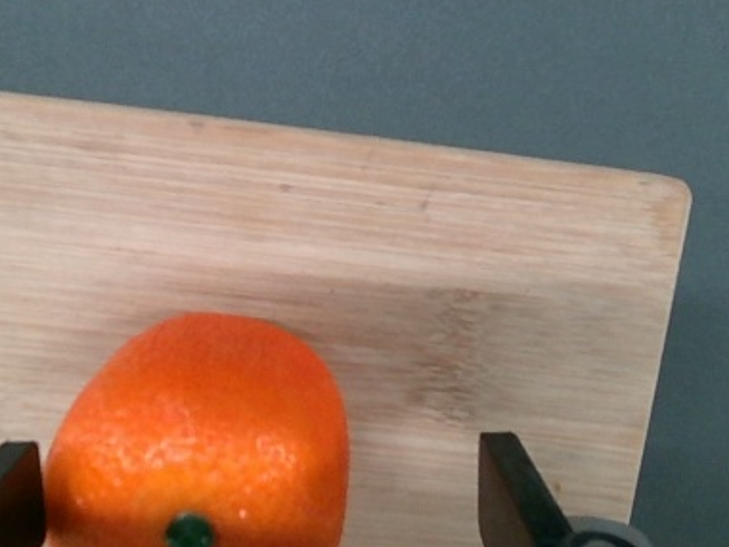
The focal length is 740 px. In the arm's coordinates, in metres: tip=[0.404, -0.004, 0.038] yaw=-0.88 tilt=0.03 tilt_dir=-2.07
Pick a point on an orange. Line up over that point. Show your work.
Orange: at (201, 473)
Where the gripper would land: (265, 483)
Offset right in the image ≈ -0.010 m
Offset up in the image ≈ 0.015 m
Image right, in the arm's axes = (cos(yaw), sin(yaw)) = (cos(-0.88), sin(-0.88)) = (0.637, -0.771)
Image up, in the arm's axes = (-sin(yaw), cos(yaw)) = (0.771, 0.637)
Move = offset right · image right + offset up · image up = -0.010 · (0.637, -0.771) + 0.015 · (0.771, 0.637) = (0.005, 0.017) m
Goal = tip + move = (0.404, -0.004) + (0.005, 0.017) = (0.409, 0.013) m
Distance to move = √(0.005² + 0.017²) = 0.018 m
Lined up before moving (within 0.02 m)? 0.018 < 0.02, so yes
